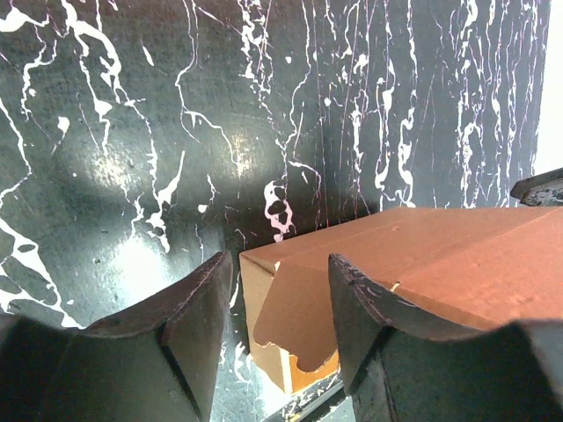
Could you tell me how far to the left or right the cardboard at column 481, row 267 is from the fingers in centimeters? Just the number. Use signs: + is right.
+9.1

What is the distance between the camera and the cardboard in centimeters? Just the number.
15.2

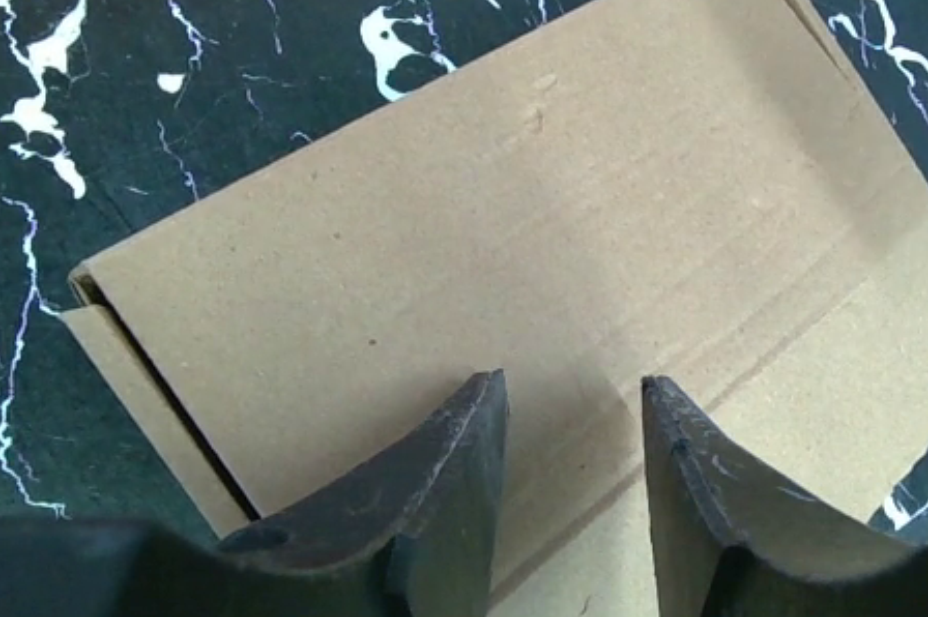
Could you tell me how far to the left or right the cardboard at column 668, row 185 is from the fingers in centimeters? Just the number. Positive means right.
+2.1

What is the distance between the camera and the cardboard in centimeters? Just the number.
17.9

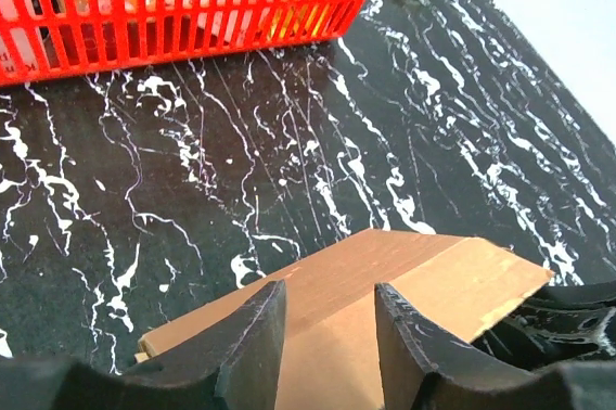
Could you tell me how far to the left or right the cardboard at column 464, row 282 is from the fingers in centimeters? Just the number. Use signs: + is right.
+6.6

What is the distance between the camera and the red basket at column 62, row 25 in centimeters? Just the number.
29.6

